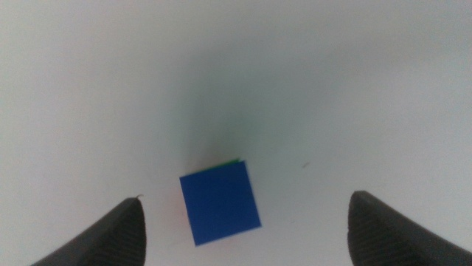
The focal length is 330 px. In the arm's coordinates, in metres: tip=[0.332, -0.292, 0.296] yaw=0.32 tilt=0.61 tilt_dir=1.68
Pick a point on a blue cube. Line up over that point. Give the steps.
Blue cube: at (220, 203)
Spot straight below the gripper: (220, 210)
Error right in the picture: about 0.000 m
Error up in the picture: about 0.005 m
Picture right, in the arm's axes = (cos(yaw), sin(yaw)) = (cos(0.32), sin(0.32)) = (0.949, 0.315)
Picture up, in the arm's axes = (-sin(yaw), cos(yaw)) = (-0.315, 0.949)
Move = error right * picture right + error up * picture up = 0.000 * (0.949, 0.315) + 0.005 * (-0.315, 0.949) = (-0.002, 0.005) m
Goal = tip + move = (0.332, -0.292) + (-0.002, 0.005) = (0.330, -0.287) m
Length of the move = sqrt((-0.002)^2 + 0.005^2) = 0.005 m
Lined up already (within 0.02 m)? 0.005 < 0.02, so yes
